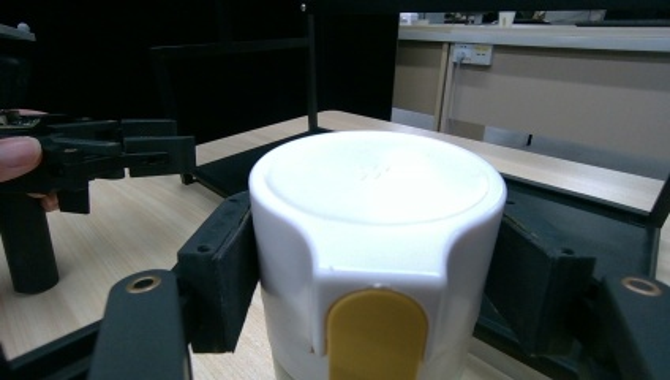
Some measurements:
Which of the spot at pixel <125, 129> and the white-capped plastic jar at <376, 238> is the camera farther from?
spot at pixel <125, 129>

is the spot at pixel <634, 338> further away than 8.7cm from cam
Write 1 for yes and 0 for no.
0

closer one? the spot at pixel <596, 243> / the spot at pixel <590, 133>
spot at pixel <596, 243>

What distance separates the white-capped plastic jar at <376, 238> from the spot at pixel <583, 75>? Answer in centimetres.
146.2

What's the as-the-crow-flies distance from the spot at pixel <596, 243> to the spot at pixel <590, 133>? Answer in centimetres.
120.9

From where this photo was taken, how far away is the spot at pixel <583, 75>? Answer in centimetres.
117.9

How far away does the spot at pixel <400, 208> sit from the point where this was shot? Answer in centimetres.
7.1

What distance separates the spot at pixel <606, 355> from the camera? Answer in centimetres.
6.2

